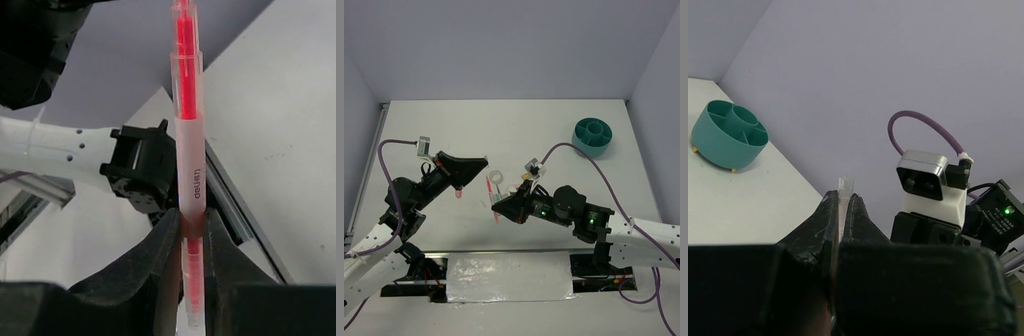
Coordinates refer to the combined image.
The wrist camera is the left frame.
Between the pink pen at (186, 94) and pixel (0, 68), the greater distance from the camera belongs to pixel (0, 68).
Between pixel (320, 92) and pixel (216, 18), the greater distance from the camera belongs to pixel (216, 18).
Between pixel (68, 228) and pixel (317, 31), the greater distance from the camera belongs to pixel (68, 228).
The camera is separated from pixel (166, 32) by 670 millimeters.
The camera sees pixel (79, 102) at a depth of 714 millimeters.
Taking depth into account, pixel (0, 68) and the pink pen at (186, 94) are 205 millimeters apart.
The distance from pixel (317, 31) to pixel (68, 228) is 550 millimeters.
